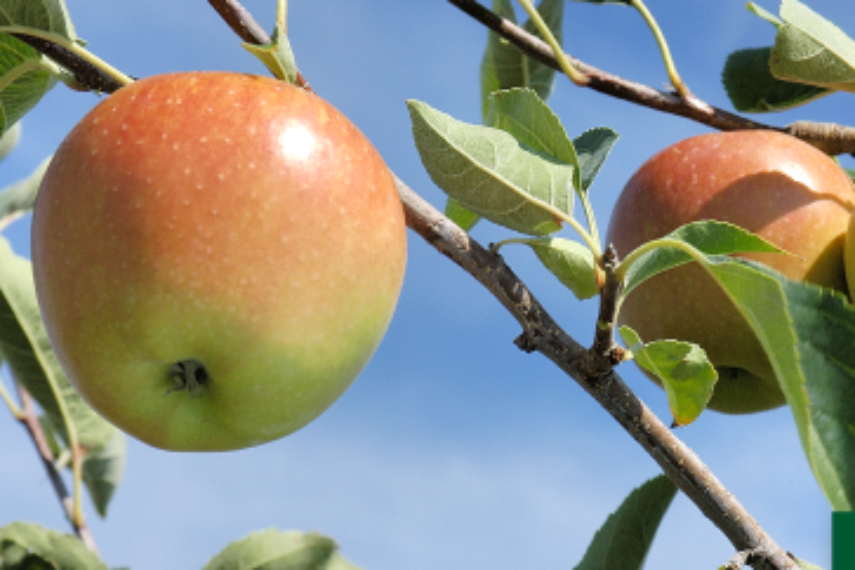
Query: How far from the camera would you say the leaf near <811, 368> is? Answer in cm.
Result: It's 27.2 cm away.
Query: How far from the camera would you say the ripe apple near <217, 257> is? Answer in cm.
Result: It's 28.2 cm away.
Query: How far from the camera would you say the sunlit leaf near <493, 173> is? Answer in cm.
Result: It's 32.4 cm away.
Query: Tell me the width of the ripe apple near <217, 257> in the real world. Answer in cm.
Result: Something like 7.3 cm.
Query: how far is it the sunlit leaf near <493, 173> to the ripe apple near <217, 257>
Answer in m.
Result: ~0.068 m
